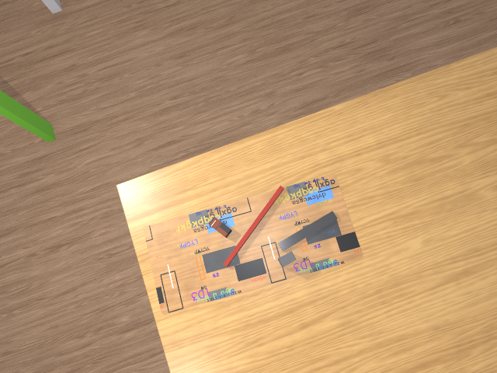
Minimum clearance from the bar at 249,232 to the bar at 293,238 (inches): 3 in
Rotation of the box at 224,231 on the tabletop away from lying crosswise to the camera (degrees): 37 deg
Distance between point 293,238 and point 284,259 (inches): 3 in
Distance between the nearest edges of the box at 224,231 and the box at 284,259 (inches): 6 in
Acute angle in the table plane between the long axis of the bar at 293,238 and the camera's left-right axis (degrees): 30 deg
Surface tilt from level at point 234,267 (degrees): 0 deg
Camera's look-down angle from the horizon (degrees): 77 deg
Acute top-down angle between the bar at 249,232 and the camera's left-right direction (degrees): 54 deg
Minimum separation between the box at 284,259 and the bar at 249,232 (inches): 4 in
